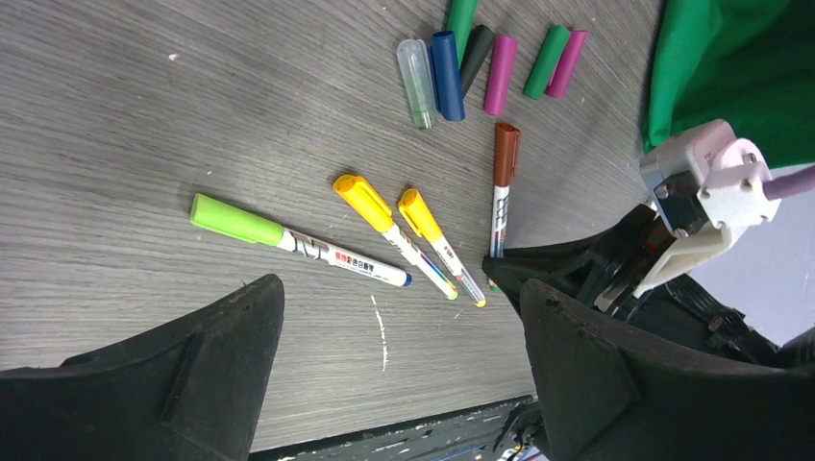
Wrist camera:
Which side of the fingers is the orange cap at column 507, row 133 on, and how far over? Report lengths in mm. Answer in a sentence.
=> Measured sideways from the fingers, the position of the orange cap at column 507, row 133 is 63 millimeters to the right.
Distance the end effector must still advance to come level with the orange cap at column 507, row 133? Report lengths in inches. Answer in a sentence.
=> The along-axis distance from the fingertips to the orange cap at column 507, row 133 works out to 4.9 inches.
